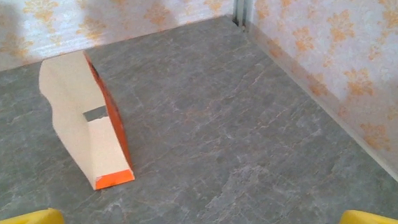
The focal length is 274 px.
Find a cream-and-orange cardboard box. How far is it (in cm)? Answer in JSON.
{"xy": [86, 123], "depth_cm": 42.4}
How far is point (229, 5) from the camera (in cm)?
66.1
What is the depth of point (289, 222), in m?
0.328
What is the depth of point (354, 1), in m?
0.400
